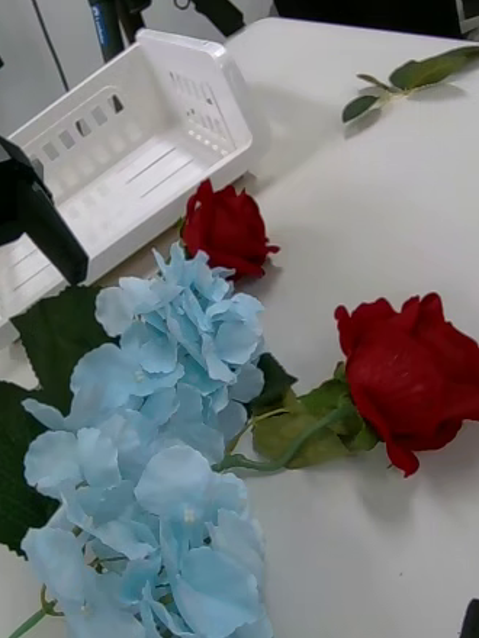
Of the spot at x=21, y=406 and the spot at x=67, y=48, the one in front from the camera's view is the spot at x=21, y=406.
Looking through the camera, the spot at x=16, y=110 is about 204.1 cm away.
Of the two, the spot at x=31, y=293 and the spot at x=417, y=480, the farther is the spot at x=31, y=293.
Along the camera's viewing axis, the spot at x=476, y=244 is 38.3 cm out.
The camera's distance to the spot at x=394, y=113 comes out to 54.3 cm.
